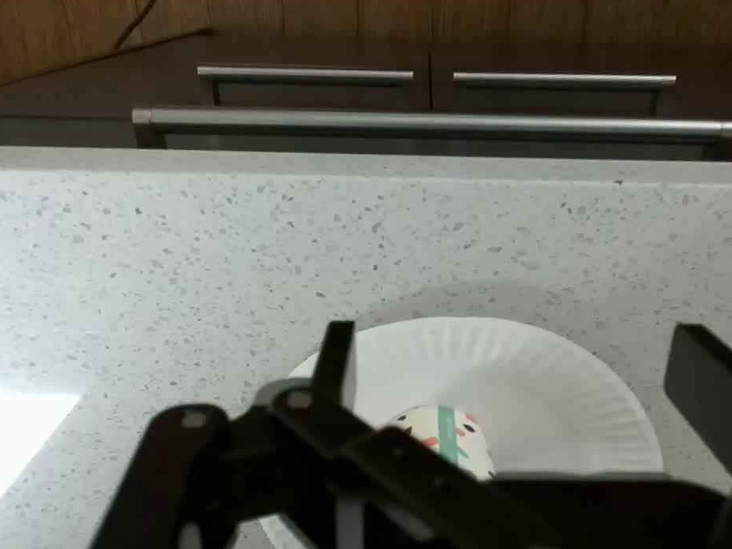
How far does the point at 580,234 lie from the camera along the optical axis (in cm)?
25.1

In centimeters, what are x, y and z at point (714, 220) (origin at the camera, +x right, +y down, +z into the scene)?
(15.1, -2.3, 24.3)

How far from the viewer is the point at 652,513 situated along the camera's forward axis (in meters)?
0.086

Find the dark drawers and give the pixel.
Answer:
(48,129)

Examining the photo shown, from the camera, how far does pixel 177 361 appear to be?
0.988 feet

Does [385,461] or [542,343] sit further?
[542,343]

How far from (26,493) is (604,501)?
14.56 inches

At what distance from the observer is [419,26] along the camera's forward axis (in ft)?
2.826

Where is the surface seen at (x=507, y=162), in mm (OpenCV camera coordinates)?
(63, -50, 258)

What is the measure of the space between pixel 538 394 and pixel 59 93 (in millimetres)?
435

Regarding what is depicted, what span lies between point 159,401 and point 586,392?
8.67 inches

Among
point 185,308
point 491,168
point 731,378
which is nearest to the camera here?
point 731,378

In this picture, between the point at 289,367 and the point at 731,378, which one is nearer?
the point at 731,378

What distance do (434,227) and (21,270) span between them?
0.194 metres

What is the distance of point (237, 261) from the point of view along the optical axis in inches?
10.70

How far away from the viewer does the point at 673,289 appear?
25.9cm

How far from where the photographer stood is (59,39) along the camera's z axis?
970mm

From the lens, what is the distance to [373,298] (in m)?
0.275
